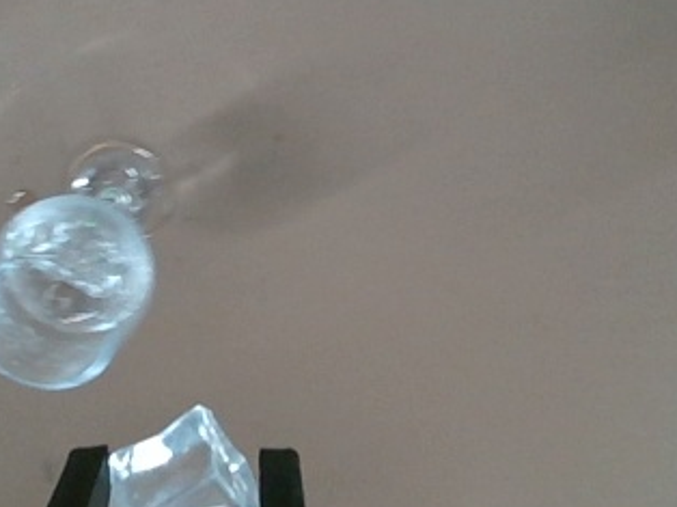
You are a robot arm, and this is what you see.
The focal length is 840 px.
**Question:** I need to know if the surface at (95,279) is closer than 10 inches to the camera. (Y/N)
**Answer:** N

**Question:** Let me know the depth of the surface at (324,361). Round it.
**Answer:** Looking through the camera, the surface at (324,361) is about 23 inches away.

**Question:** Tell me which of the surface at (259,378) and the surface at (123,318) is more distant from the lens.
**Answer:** Of the surface at (259,378) and the surface at (123,318), the one farther from the camera is the surface at (259,378).

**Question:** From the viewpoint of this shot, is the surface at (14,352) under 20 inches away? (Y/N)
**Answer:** Y

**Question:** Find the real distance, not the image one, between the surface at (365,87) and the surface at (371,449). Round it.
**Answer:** Going straight from the surface at (365,87) to the surface at (371,449) covers 10 inches.

